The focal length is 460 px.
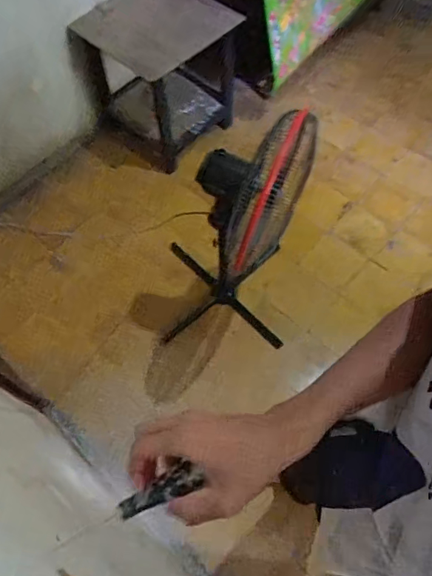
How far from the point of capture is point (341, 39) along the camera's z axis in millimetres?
2365

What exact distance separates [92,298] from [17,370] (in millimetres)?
383

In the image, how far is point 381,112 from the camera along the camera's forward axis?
7.302 ft

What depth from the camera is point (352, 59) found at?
255.8cm

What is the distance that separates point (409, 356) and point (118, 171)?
73.79 inches

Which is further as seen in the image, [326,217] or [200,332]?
[326,217]

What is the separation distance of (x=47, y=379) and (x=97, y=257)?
511mm

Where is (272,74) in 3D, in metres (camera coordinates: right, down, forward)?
(0.257, -0.987, 2.138)

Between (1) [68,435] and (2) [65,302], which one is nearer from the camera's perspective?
(1) [68,435]

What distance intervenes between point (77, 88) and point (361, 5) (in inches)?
59.62

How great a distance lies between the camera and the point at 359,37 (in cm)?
250.2

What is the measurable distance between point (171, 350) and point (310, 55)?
159.8 centimetres

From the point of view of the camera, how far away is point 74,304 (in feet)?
5.665

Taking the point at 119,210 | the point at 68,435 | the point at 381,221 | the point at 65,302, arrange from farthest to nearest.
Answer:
the point at 119,210 → the point at 381,221 → the point at 65,302 → the point at 68,435

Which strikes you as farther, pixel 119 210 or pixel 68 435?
pixel 119 210

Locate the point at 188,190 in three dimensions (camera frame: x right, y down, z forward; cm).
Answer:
(-12.7, -44.1, 208.9)

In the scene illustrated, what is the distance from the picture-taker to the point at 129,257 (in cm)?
181.3

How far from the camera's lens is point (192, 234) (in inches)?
72.39

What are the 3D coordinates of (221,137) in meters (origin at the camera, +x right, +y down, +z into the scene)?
(0.027, -0.757, 2.319)

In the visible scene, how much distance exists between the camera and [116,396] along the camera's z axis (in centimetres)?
161.7

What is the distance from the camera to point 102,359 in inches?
65.56

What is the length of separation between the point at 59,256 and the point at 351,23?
188.2 centimetres

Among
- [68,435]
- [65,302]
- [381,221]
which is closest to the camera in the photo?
[68,435]
